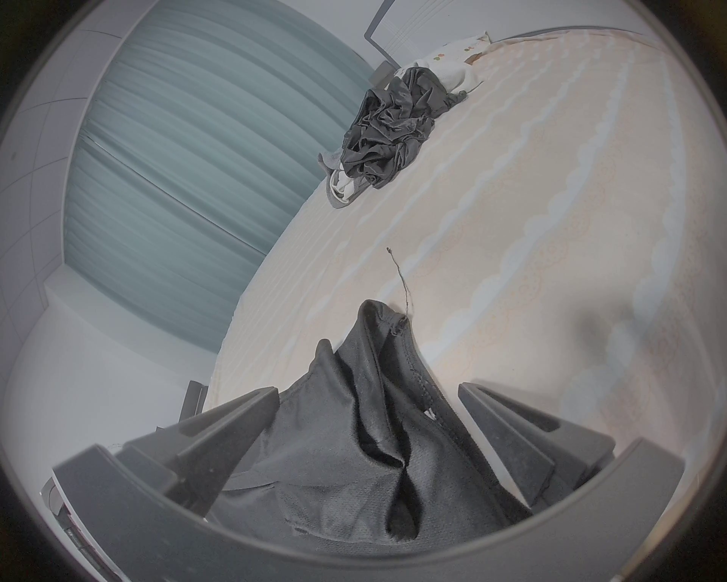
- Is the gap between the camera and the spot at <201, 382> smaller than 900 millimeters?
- no
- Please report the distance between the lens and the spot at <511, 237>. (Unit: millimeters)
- around 111 millimeters
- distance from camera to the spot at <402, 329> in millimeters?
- around 139 millimeters
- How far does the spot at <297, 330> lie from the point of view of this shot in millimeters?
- around 280 millimeters
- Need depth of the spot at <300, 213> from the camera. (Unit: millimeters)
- around 1058 millimeters
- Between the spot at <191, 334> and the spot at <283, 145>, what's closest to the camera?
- the spot at <283, 145>
